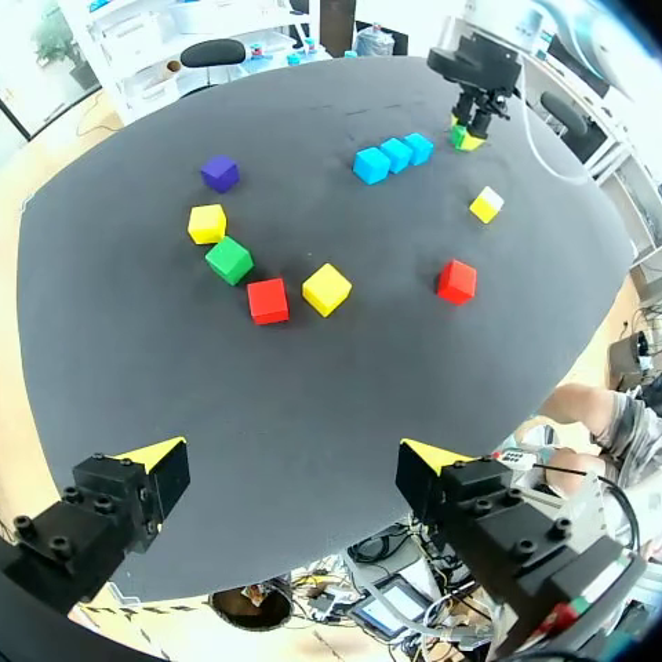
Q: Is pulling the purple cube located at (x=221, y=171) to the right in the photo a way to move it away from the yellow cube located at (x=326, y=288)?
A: No.
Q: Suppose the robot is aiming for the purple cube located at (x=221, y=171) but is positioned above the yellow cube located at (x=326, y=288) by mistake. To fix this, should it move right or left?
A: Left.
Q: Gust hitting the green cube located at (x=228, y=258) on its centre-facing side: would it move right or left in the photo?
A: Left.
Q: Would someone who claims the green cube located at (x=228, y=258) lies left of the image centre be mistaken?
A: No.
